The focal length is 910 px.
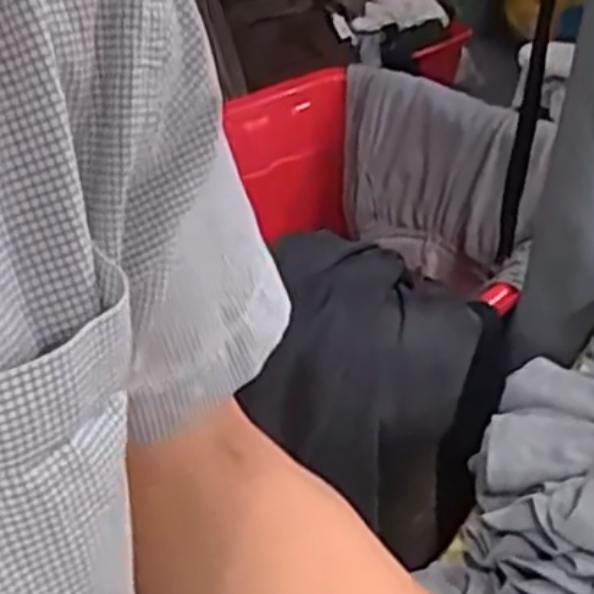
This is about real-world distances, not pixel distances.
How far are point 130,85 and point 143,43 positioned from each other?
12mm

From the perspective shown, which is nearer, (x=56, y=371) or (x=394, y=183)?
(x=56, y=371)

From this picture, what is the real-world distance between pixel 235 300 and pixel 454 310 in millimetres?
765

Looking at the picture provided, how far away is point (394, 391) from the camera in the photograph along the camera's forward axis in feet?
3.28

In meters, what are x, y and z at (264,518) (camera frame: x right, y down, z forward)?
(-0.012, 0.086, 0.355)

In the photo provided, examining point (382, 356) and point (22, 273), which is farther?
point (382, 356)

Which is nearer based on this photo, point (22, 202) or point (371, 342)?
point (22, 202)

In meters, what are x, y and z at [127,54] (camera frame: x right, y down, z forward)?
(-0.044, -0.064, 0.248)

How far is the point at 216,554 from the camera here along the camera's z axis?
0.35 metres

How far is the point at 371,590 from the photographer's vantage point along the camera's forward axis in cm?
35.0

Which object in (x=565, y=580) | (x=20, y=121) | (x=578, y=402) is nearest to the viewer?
(x=20, y=121)

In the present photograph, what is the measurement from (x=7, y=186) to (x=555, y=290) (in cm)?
87.1

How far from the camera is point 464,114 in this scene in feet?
5.72

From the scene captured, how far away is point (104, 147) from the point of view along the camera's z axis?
0.25 m

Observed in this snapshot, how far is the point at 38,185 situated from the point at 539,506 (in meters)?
0.44

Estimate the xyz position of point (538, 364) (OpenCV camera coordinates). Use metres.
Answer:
(0.220, 0.061, 0.811)

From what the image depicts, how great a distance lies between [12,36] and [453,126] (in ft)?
5.29

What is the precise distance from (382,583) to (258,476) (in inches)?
2.54

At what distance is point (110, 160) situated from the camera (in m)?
0.25

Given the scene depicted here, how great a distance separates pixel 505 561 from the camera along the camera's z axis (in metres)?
0.59

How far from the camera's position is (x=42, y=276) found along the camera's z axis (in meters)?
0.23

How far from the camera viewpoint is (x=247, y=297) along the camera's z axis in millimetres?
356

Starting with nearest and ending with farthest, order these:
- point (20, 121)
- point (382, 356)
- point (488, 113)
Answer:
point (20, 121) → point (382, 356) → point (488, 113)
